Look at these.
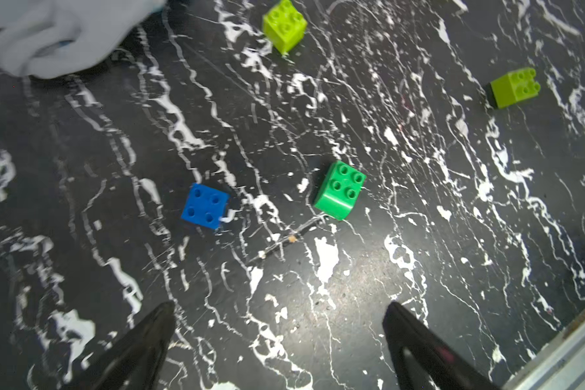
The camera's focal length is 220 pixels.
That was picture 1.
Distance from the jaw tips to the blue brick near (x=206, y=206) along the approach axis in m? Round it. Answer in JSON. {"answer_m": 0.11}
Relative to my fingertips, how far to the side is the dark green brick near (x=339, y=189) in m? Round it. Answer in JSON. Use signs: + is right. {"right_m": 0.05}
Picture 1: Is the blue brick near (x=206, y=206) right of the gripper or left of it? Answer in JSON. {"answer": "left"}
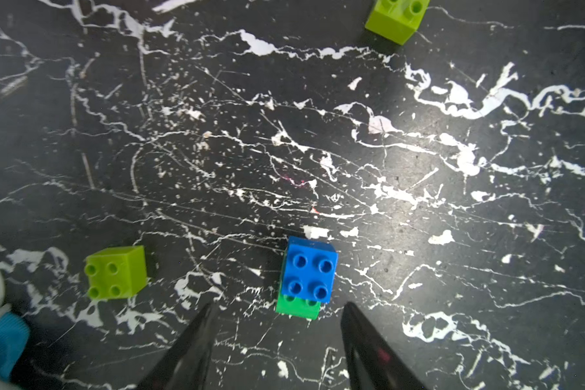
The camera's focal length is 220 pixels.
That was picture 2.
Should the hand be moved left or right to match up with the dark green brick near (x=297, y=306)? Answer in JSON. {"answer": "right"}
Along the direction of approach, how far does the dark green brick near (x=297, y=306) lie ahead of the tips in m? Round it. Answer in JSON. {"answer_m": 0.04}
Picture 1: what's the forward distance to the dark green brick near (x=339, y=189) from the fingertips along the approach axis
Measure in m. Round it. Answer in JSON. {"answer_m": 0.12}
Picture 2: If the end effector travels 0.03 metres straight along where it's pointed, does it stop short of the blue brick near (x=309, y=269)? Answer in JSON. {"answer": true}
